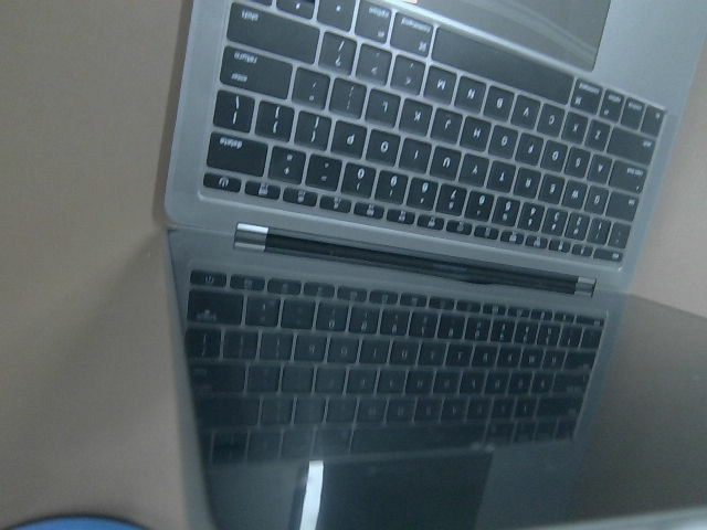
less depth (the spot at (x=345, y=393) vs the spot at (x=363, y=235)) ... The spot at (x=345, y=393).
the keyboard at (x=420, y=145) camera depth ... 269 mm.
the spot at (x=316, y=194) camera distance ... 256 mm.
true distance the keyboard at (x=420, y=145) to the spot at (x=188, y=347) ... 169 mm.
